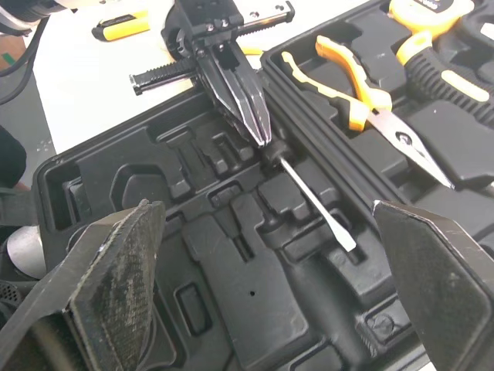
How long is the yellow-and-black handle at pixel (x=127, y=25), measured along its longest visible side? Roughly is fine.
66 millimeters
